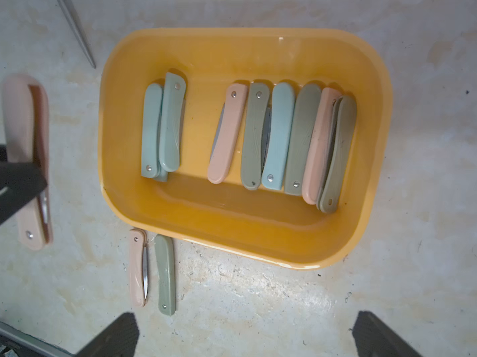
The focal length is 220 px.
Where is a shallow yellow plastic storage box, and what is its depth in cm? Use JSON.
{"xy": [262, 224], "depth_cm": 23.7}
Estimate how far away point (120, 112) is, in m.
0.224
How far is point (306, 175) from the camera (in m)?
0.212
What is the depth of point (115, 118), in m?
0.221
